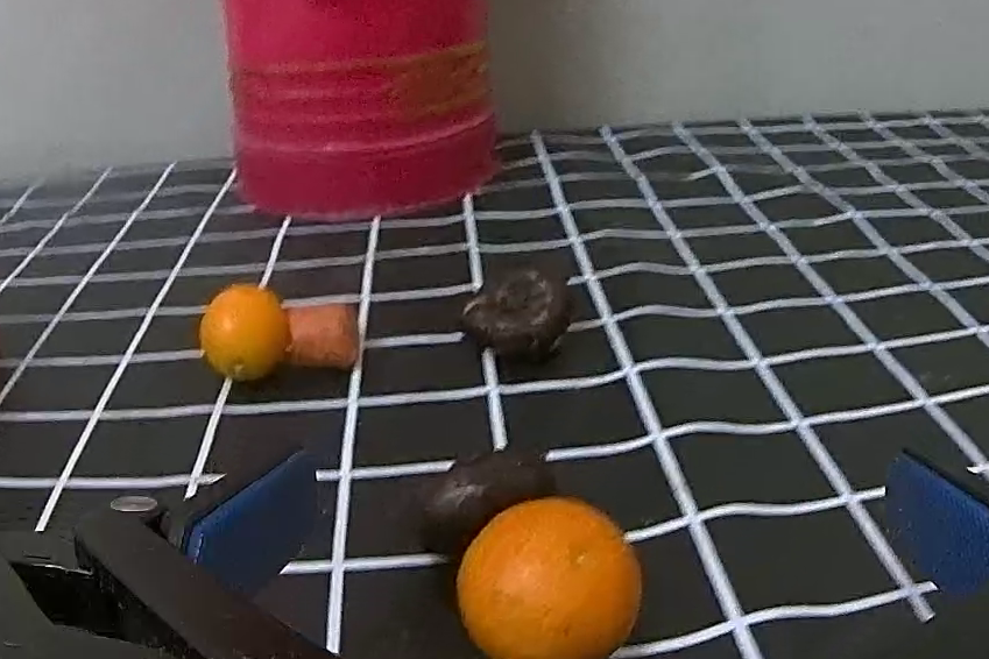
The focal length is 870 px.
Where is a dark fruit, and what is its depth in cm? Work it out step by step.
Position in the image: (485, 486)
Endpoints: (420, 533), (541, 455)
Size in the image = √((541 - 420)² + (533 - 455)²) = 144 px
Physical size ≈ 3.5 cm
Depth = focal length × physical size / size in the image = 870 × 3.5 / 144 = 21.1 cm
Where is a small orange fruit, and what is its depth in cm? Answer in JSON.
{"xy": [549, 586], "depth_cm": 16.4}
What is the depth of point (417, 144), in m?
0.43
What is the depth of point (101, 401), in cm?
26.8
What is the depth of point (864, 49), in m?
0.61
